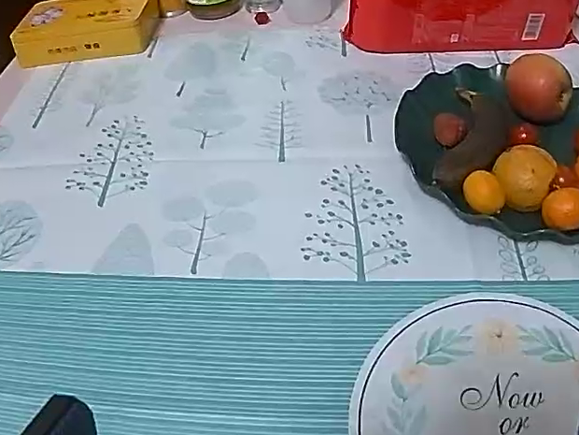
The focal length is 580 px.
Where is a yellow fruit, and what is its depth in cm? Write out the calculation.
Location: (528, 173)
Edge pixels: (496, 162), (548, 188)
Apparent size = √((548 - 496)² + (188 - 162)²) = 58 px
True size ≈ 4.8 cm
Depth = focal length × true size / apparent size = 580 × 4.8 / 58 = 48.0 cm
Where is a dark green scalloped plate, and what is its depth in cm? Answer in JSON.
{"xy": [434, 96], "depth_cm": 56.3}
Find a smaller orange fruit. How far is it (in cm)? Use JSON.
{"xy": [564, 210], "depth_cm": 42.4}
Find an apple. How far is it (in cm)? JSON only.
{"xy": [538, 84], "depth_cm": 52.0}
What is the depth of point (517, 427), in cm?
35.2
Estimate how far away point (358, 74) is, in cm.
62.1
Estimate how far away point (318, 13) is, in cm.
69.6
